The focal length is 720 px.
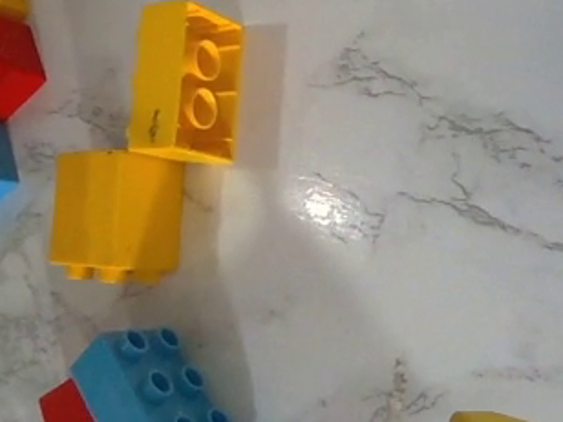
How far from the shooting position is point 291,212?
8.95 inches

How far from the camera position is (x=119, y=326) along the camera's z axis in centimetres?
26.3

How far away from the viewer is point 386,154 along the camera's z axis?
0.212 meters

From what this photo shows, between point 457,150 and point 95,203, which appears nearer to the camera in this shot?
point 457,150

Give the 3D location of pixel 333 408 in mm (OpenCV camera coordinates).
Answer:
(14, 57, 214)

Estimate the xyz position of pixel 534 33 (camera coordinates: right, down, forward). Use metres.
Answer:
(0.065, -0.046, 0.192)

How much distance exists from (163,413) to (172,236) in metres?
0.060

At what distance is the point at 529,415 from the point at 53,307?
0.180 meters

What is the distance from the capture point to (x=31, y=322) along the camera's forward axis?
28.9 cm

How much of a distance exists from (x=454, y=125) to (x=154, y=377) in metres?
0.117

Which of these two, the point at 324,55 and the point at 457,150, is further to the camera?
the point at 324,55

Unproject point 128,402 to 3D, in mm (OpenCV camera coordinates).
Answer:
(-46, 57, 214)

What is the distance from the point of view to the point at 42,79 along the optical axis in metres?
0.298

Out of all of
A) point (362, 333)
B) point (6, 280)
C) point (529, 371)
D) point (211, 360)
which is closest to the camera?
point (529, 371)

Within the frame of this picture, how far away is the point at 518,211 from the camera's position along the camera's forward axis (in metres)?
0.191

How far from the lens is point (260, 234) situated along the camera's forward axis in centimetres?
23.3

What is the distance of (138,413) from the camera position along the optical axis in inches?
8.36

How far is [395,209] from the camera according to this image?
20.9 centimetres

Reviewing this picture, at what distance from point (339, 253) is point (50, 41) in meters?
0.167

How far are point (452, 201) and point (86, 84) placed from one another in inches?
6.23

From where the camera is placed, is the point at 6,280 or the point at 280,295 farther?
the point at 6,280

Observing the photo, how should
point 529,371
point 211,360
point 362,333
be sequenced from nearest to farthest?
1. point 529,371
2. point 362,333
3. point 211,360

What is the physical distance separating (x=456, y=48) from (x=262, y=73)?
0.065m
